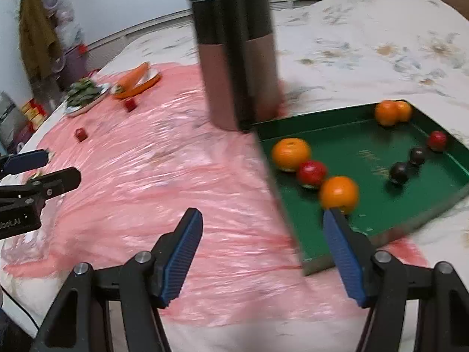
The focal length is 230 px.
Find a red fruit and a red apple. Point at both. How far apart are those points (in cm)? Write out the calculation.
Red fruit: at (438, 138), depth ≈ 28.0 cm
Red apple: at (311, 174), depth ≈ 25.1 cm
Offset across the image ≈ 22.2 cm
Depth offset = 28.0 − 25.1 = 2.9 cm
Distance = √(offset across the image² + depth offset²) = √(22.2² + 2.9²) = 22.4 cm
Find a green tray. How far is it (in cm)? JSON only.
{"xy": [347, 138], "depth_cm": 33.6}
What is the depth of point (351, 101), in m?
0.41
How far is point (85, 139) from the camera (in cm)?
42.1
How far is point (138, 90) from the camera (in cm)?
56.4
